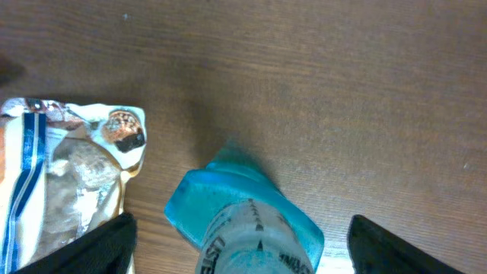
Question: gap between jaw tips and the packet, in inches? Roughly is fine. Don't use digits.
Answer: Seven inches

